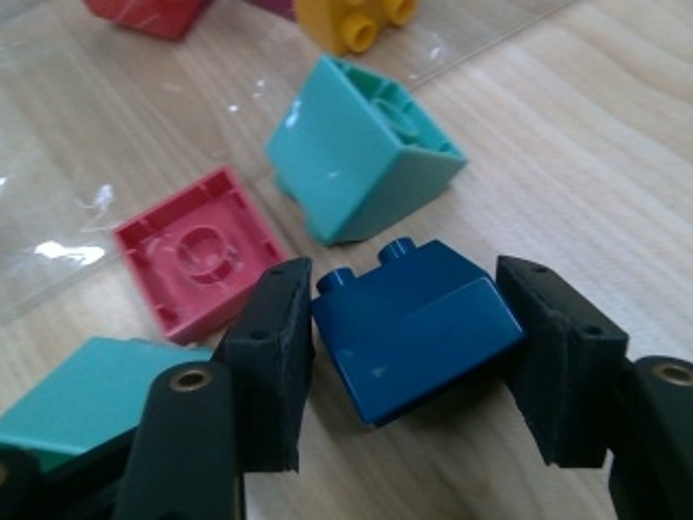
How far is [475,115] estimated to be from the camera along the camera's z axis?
0.132 meters

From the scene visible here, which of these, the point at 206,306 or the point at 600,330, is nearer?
the point at 600,330

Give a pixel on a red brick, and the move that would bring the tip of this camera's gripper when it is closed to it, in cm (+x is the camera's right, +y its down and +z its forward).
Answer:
(198, 254), offset (-4.8, -0.8, 0.3)

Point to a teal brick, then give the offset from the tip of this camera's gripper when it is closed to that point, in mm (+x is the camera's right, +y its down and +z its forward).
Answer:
[364,152], offset (-9, -29, -13)

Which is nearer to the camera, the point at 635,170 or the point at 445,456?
the point at 445,456

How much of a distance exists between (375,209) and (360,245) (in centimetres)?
1.5

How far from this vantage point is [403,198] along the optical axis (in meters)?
0.111

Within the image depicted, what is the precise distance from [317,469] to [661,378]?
0.229ft

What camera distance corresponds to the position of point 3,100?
150mm

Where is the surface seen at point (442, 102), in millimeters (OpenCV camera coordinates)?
(28, -45, 135)

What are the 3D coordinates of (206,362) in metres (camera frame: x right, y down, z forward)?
(-0.020, 0.015, 0.069)

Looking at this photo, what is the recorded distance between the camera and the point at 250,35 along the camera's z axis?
15.1 centimetres

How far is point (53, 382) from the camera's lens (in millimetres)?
92

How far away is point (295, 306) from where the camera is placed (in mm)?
77

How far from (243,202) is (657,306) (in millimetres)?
101

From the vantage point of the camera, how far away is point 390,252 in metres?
0.097

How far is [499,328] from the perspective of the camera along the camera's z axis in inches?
3.01

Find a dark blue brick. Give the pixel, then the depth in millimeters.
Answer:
(414, 336), 77 millimeters

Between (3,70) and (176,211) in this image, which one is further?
(3,70)

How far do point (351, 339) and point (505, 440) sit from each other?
4.8cm
